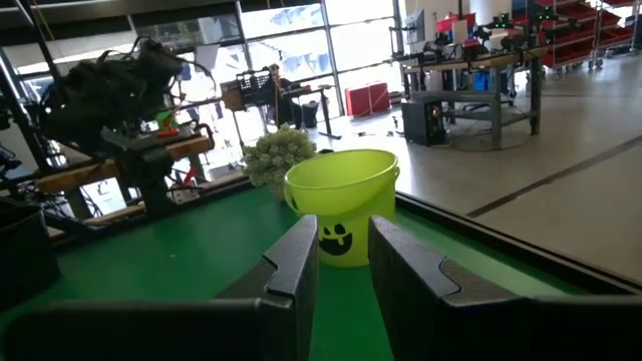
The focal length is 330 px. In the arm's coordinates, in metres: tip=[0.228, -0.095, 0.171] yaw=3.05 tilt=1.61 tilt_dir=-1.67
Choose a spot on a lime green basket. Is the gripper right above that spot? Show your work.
Lime green basket: pixel (348, 185)
Spot straight below the gripper: below the image
Offset right in the image ≈ 0.009 m
Offset up in the image ≈ 0.188 m
Image right, in the arm's axes = (cos(yaw), sin(yaw)) = (cos(3.05), sin(3.05)) = (-0.996, 0.091)
Image up, in the arm's axes = (-sin(yaw), cos(yaw)) = (-0.091, -0.996)
Move = offset right × image right + offset up × image up = 0.009 × (-0.996, 0.091) + 0.188 × (-0.091, -0.996) = (-0.026, -0.186) m
Goal = tip + move = (0.228, -0.095) + (-0.026, -0.186) = (0.202, -0.281) m
Distance to move = √((-0.026)² + (-0.186)²) = 0.188 m
Lined up (within 0.02 m)? 0.188 ≥ 0.02, so no
